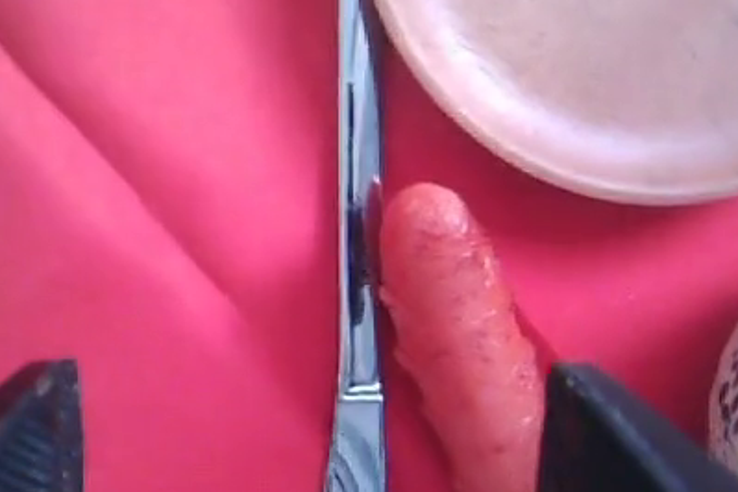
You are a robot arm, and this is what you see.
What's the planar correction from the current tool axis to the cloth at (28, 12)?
To line the gripper up with the cloth, it should move 6.5 cm left and 3.6 cm up.
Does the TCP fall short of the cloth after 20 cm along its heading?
no
